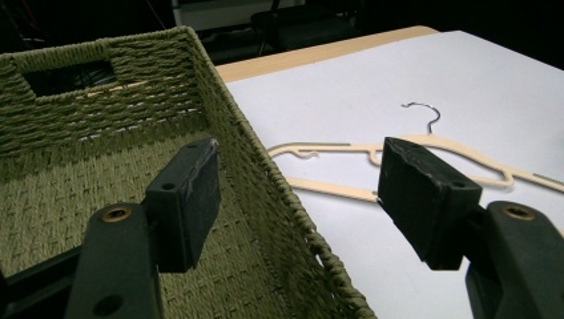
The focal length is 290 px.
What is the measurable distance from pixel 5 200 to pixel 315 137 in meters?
0.34

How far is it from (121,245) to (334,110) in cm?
38.2

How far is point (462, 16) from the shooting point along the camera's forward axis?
106.2 cm

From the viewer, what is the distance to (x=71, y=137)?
13.48 inches

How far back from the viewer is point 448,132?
15.30 inches

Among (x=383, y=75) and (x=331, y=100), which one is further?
(x=383, y=75)

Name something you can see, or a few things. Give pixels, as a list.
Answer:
- hanger (333, 188)

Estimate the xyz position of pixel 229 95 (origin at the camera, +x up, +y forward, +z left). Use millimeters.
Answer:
(51, 227, 41)

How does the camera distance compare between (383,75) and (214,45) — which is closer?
(383,75)

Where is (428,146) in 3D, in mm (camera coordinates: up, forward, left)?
(16, 366, -187)

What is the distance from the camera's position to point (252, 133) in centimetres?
19.2

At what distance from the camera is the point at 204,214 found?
0.09 meters

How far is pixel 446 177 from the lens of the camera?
0.254 ft

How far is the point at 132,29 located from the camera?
62.66 inches

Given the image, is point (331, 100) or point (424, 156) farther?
point (331, 100)

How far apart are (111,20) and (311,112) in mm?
1617

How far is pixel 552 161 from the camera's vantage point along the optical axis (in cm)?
35.3

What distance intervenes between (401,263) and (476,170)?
0.556 ft
